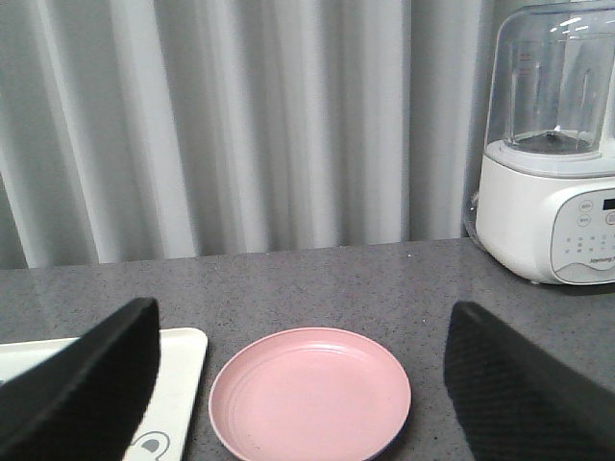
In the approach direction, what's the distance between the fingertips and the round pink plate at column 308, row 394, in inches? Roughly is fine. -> 12 in
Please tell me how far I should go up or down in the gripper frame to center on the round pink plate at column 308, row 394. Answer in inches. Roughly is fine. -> down 11 in
